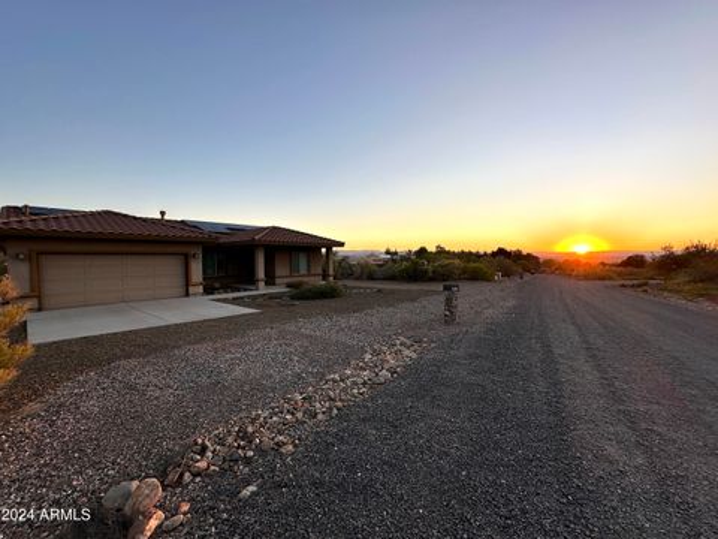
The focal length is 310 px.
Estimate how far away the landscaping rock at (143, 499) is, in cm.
234.2
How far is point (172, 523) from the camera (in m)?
2.184
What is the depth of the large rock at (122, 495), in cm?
239.6
